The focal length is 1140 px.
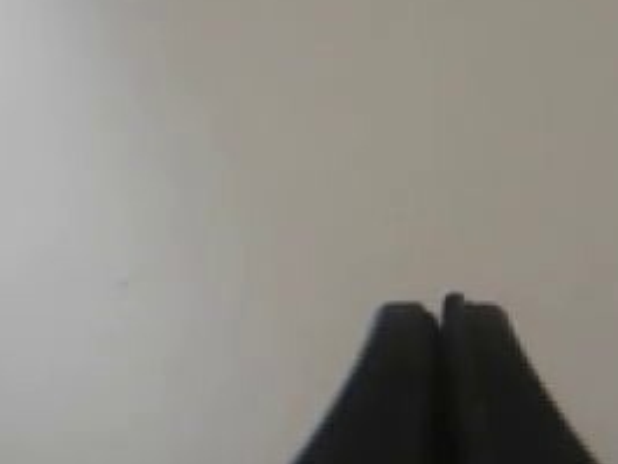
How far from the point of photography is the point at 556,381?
0.806ft

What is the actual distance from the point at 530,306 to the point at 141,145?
0.117m

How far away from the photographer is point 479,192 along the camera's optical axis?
28.4 centimetres

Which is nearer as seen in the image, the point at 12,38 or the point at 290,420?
the point at 290,420

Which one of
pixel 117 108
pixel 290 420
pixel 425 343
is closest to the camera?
pixel 425 343

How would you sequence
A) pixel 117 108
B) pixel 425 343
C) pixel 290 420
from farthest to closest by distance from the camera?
1. pixel 117 108
2. pixel 290 420
3. pixel 425 343

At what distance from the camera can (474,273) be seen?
0.268 meters

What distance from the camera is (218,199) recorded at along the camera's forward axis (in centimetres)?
29.6

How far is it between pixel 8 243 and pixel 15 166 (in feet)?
0.090

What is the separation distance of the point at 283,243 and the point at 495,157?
0.191ft

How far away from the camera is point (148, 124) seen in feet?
1.046

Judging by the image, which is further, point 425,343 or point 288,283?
point 288,283

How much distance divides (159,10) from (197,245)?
0.098 metres

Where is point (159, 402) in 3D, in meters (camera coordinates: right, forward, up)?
(-0.032, 0.260, -0.036)

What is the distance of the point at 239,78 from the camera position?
326mm

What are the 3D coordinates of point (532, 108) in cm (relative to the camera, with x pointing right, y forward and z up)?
(5.9, 29.9, 3.2)

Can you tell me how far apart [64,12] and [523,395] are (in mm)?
290

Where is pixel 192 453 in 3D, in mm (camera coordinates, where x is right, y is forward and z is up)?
(-24, 251, -45)

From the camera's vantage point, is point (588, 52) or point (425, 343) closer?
point (425, 343)

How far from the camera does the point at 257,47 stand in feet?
1.093

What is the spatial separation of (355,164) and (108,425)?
0.088 meters

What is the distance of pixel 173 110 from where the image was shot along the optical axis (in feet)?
1.055

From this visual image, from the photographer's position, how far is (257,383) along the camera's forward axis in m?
0.259
